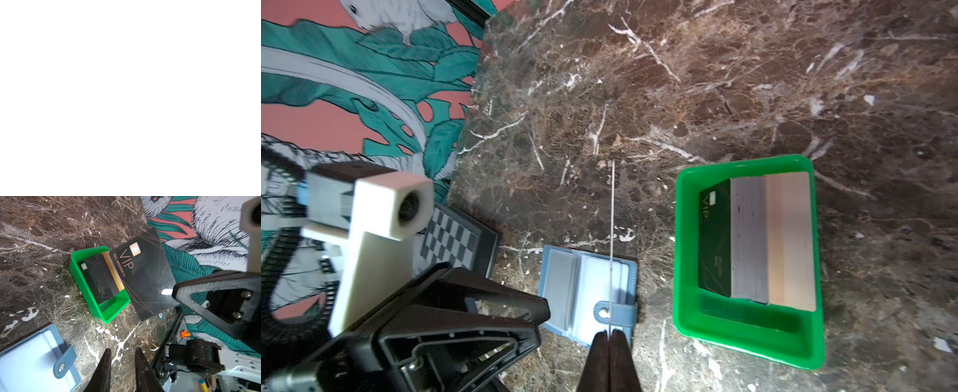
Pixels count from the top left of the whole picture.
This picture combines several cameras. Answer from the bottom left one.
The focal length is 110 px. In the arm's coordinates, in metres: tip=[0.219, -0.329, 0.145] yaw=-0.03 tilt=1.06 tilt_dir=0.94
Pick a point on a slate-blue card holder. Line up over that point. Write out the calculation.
Slate-blue card holder: at (19, 365)
Where the gripper would land: (64, 344)
Offset right in the picture ≈ -0.050 m
Offset up in the picture ≈ -0.020 m
Picture right, in the arm's axes = (cos(yaw), sin(yaw)) = (cos(-0.03), sin(-0.03)) = (1.000, -0.030)
Picture up, in the arm's axes = (-sin(yaw), cos(yaw)) = (0.030, 1.000)
Move = offset right · picture right + offset up · picture up = -0.050 · (1.000, -0.030) + (-0.020) · (0.030, 1.000) = (-0.051, -0.018) m
Target = tip + move = (0.219, -0.329) + (-0.051, -0.018) = (0.168, -0.347) m
Distance to move = √((-0.051)² + (-0.018)²) = 0.054 m
Lined up already (within 0.02 m)? 0.054 ≥ 0.02, so no
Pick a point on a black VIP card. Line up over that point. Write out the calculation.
Black VIP card: at (145, 277)
Where the gripper would land: (64, 344)
Offset right in the picture ≈ 0.022 m
Offset up in the picture ≈ 0.070 m
Picture right, in the arm's axes = (cos(yaw), sin(yaw)) = (cos(-0.03), sin(-0.03)) = (1.000, -0.030)
Picture up, in the arm's axes = (-sin(yaw), cos(yaw)) = (0.030, 1.000)
Move = offset right · picture right + offset up · picture up = 0.022 · (1.000, -0.030) + 0.070 · (0.030, 1.000) = (0.024, 0.069) m
Target = tip + move = (0.219, -0.329) + (0.024, 0.069) = (0.243, -0.260) m
Distance to move = √(0.024² + 0.069²) = 0.073 m
Lined up already (within 0.02 m)? 0.073 ≥ 0.02, so no
